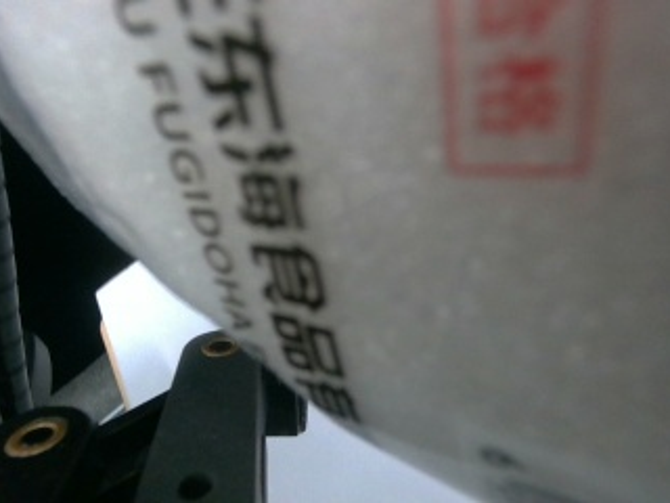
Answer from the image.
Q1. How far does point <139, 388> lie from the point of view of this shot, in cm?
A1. about 30 cm

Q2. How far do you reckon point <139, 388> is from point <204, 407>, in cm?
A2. about 26 cm

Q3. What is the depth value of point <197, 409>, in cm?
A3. about 7 cm

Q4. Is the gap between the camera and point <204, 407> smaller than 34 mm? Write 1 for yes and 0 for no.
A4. 0

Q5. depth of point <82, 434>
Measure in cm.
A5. about 7 cm

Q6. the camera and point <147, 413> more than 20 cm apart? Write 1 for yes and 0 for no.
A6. 0

